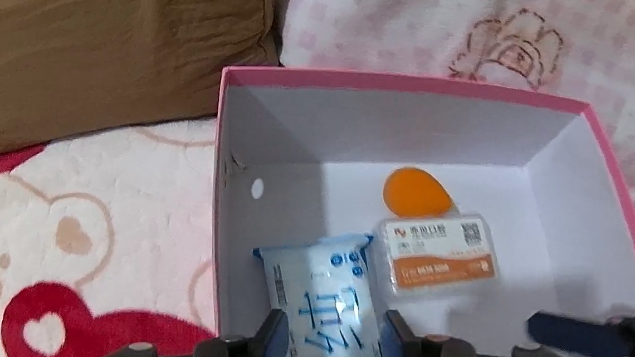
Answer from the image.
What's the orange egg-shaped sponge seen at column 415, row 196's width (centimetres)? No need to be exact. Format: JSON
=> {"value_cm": 5}
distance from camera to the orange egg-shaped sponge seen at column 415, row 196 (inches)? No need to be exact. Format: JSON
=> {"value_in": 12}
